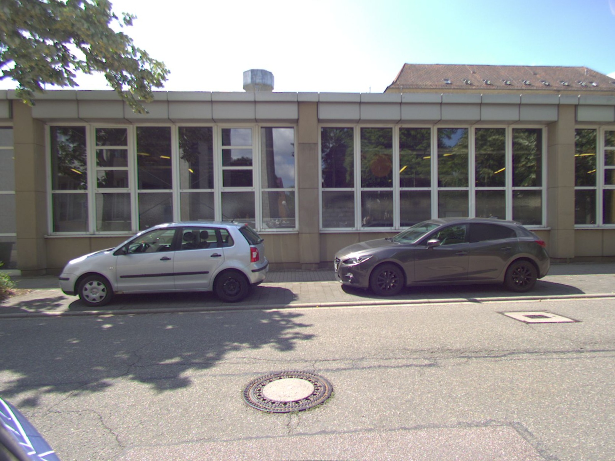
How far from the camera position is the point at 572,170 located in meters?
11.1

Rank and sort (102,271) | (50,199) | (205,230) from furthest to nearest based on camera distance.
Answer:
1. (50,199)
2. (205,230)
3. (102,271)

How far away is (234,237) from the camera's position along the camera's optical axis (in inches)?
279

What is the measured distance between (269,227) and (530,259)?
22.0 ft

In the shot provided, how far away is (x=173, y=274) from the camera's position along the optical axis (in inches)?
274

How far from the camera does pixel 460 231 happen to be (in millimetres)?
7793

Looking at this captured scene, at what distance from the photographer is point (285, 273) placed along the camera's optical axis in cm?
999

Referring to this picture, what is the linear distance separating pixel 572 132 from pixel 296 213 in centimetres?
841

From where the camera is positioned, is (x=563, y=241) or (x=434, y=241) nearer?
(x=434, y=241)

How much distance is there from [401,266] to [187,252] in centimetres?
396

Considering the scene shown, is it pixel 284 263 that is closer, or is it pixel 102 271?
pixel 102 271

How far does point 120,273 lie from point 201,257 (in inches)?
56.2

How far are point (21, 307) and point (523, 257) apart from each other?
9.21m

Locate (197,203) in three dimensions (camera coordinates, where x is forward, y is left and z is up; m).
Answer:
(11.19, 3.18, 0.76)

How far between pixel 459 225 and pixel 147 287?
6.12 metres

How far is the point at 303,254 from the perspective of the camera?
10775 mm

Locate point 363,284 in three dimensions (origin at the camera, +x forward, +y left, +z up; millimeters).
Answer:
(7381, -1084, -1006)

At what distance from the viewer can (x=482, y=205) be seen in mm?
12746

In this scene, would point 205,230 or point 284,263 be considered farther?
point 284,263

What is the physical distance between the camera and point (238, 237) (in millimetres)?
7095

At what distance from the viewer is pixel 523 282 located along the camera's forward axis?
7379 millimetres

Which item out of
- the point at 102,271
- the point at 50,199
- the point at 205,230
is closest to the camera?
the point at 102,271

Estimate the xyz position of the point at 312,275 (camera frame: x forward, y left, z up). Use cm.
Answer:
(931, -12, -106)
